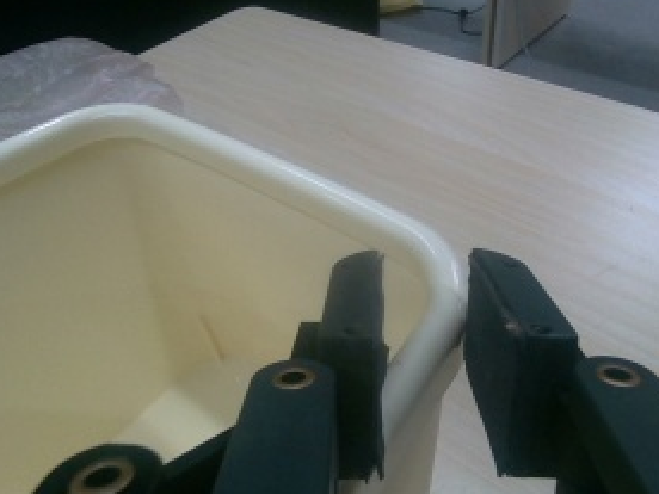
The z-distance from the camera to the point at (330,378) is 7 cm.
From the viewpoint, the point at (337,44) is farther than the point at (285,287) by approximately 35 cm.
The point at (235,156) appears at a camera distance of 16 cm.
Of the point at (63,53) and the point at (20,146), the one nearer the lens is the point at (20,146).
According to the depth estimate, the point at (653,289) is 28 cm from the camera.
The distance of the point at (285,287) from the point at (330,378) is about 12 cm.
